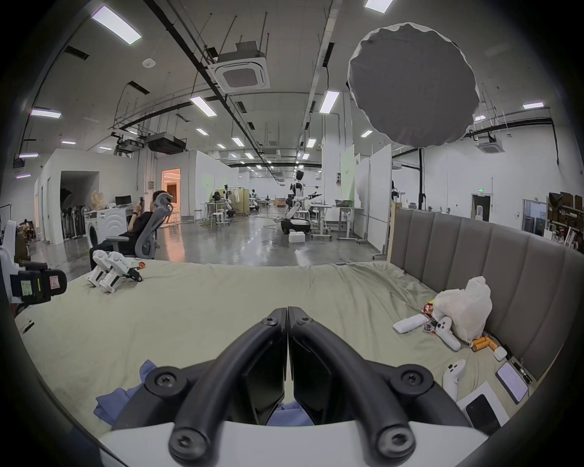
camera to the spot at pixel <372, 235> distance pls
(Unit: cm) That's 306.2 cm.
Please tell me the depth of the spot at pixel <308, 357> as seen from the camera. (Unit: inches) 2.8 in or so.
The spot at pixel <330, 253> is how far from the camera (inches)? Approximately 110.6 in.
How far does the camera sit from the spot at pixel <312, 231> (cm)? Roughly 429.8 cm from the viewpoint.
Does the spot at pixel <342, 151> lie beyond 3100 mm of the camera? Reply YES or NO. YES
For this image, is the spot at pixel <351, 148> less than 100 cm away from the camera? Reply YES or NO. NO
